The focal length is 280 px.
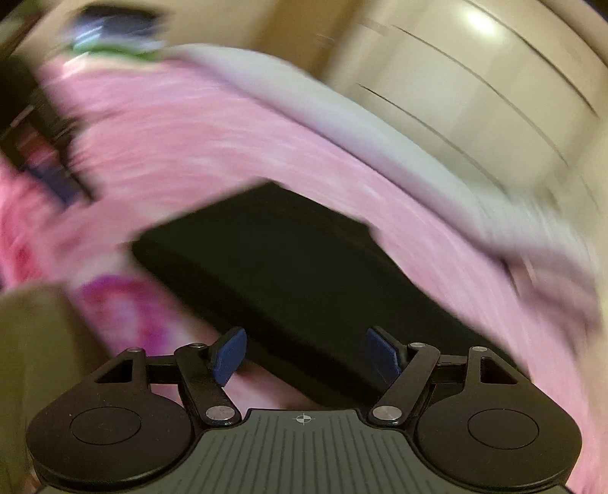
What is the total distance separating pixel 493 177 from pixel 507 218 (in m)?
1.549

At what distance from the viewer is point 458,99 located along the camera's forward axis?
1680 mm

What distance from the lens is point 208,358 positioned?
8.8 cm

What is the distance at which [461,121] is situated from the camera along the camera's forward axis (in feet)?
5.757

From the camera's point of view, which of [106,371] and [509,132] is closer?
[106,371]

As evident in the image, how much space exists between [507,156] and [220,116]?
2270 mm

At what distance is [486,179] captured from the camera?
74.48 inches

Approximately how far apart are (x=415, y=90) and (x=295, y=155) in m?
1.884

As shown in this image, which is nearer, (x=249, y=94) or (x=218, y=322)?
(x=218, y=322)

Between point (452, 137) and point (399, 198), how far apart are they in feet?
5.511

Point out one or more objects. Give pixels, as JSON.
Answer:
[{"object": "garment", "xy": [288, 274]}]

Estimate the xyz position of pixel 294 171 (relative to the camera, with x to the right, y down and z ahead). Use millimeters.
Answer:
(-18, -154, 451)

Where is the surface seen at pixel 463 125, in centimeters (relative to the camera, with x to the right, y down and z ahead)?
(123.1, -108.7, 176.1)

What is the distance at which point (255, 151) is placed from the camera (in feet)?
1.430

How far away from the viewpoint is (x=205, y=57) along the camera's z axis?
82.3 cm

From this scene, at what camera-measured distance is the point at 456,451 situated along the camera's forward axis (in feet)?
0.134

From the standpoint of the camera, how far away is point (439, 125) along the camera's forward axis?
5.987 ft

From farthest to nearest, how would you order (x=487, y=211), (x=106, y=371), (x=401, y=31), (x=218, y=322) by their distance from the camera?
(x=401, y=31) > (x=487, y=211) > (x=218, y=322) > (x=106, y=371)
